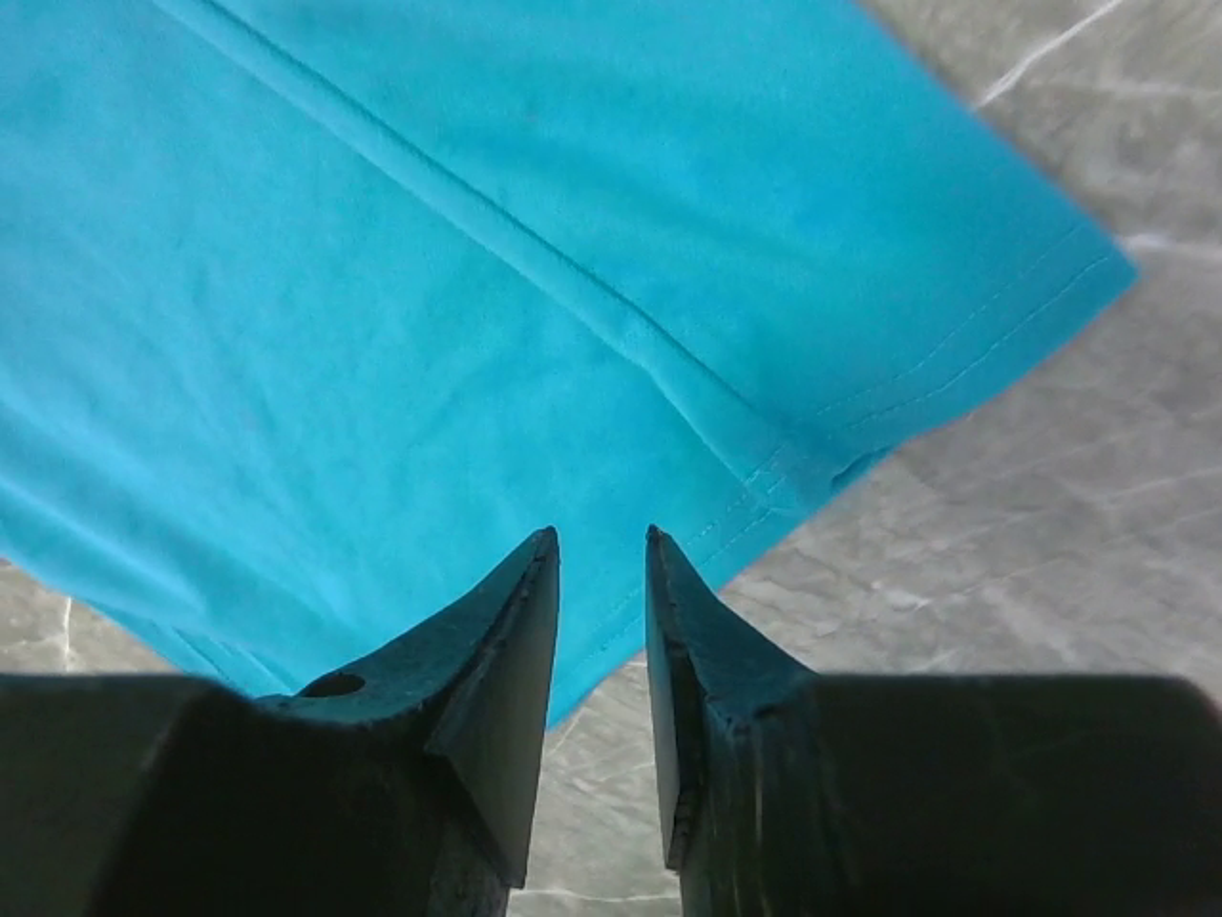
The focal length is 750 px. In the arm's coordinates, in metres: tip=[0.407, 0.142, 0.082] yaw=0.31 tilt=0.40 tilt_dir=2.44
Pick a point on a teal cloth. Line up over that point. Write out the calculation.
Teal cloth: at (384, 287)
Spot straight below the gripper: (662, 399)
Error right in the image ≈ -0.077 m
Error up in the image ≈ 0.027 m
Image right, in the arm's axes = (cos(yaw), sin(yaw)) = (cos(0.31), sin(0.31)) = (0.952, 0.305)
Image up, in the arm's axes = (-sin(yaw), cos(yaw)) = (-0.305, 0.952)
Move = error right × image right + error up × image up = -0.077 × (0.952, 0.305) + 0.027 × (-0.305, 0.952) = (-0.082, 0.002) m
Target = tip + move = (0.407, 0.142) + (-0.082, 0.002) = (0.325, 0.144) m
Distance to move = √((-0.082)² + 0.002²) = 0.082 m
Lined up before moving (within 0.02 m)? 0.082 ≥ 0.02, so no
